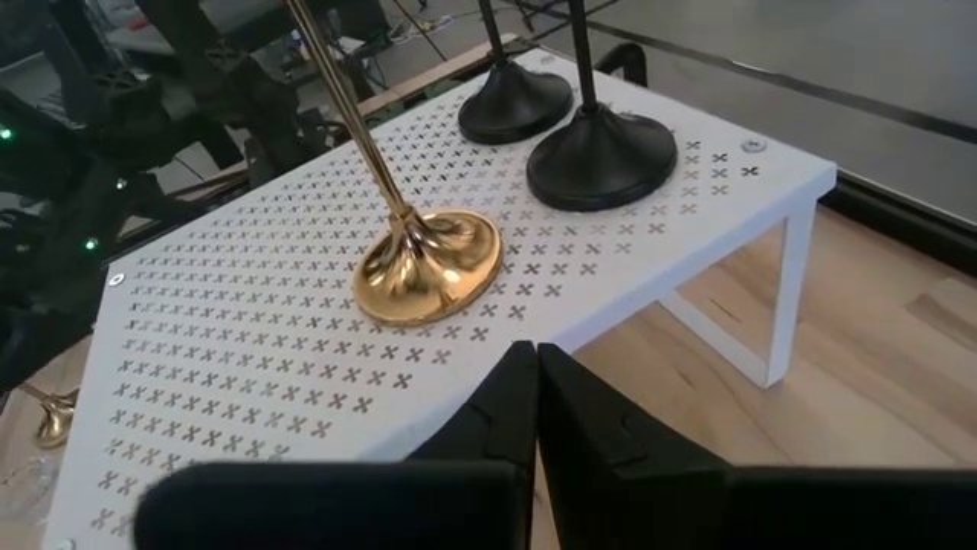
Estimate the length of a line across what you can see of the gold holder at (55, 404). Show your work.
Actual size: about 4.7 cm
Edge pixels: (40, 447), (48, 393)
Size in the image = sqrt((48 - 40)^2 + (447 - 393)^2) = 55 px
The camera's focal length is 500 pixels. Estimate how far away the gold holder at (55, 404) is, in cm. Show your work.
Distance from the camera = focal length * actual size / size in the image = 500 * 4.7 / 55 = 42.7 cm
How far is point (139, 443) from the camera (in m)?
0.187
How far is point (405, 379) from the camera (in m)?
0.174
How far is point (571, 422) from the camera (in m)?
0.073
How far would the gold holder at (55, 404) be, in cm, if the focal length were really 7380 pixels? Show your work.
Distance from the camera = focal length * actual size / size in the image = 7380 * 4.7 / 55 = 630.7 cm
